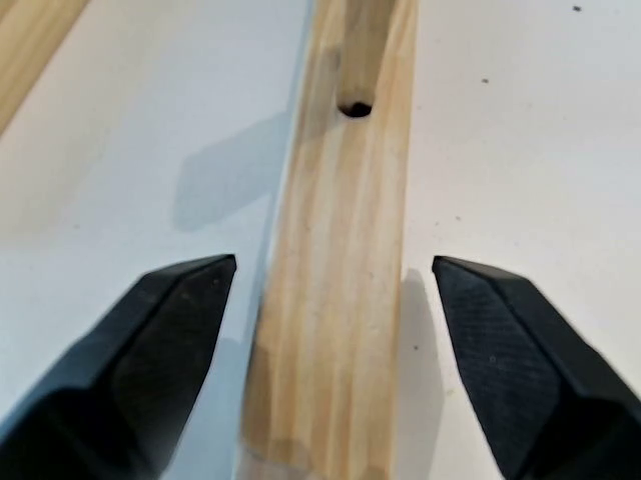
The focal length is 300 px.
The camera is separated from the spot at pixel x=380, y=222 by 9.5 cm.
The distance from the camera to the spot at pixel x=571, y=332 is 5.7 cm.
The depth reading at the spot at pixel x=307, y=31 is 13.9 cm.
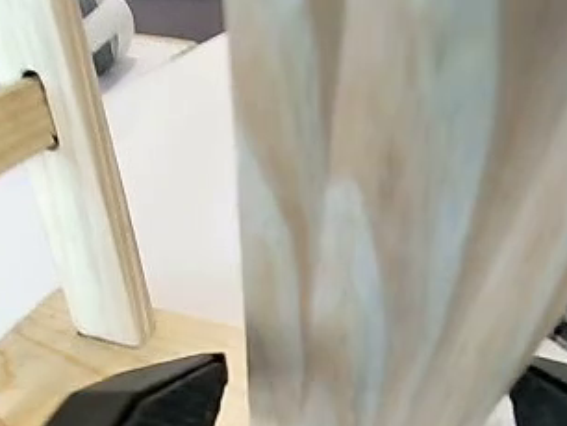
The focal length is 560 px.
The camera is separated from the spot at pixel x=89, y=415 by 6.9 cm.
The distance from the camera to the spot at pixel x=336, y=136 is 7.3 cm.
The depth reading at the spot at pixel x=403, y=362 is 8.3 cm.
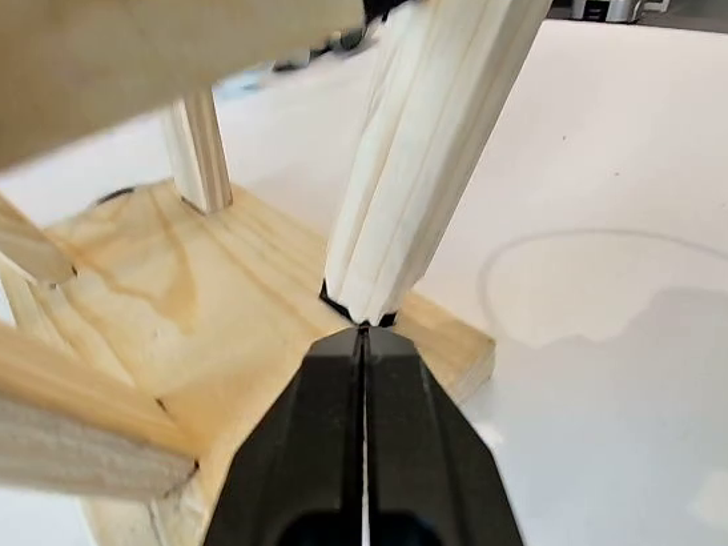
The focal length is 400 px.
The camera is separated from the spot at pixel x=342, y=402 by 6.6 cm.
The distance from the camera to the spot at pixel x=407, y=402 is 6.5 cm.
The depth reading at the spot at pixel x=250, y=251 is 20.8 cm.
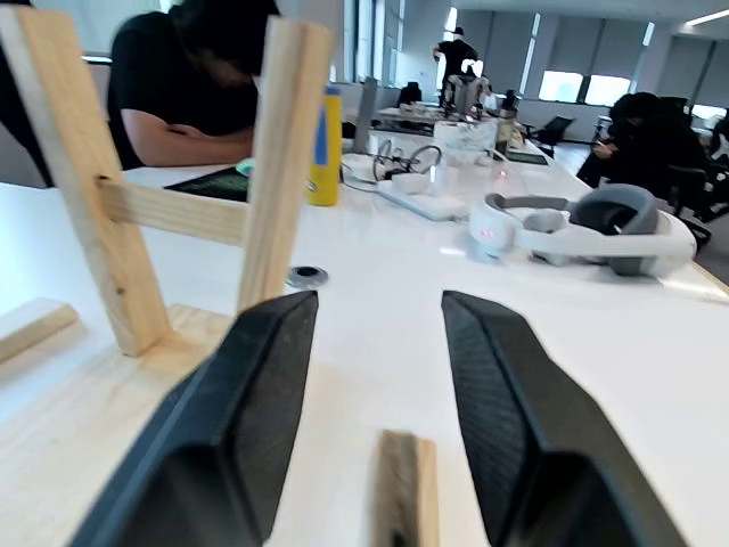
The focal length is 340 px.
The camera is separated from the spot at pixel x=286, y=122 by 17.6 cm.
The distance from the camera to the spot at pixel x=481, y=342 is 7.0 cm.
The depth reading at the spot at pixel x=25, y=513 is 15.9 cm.
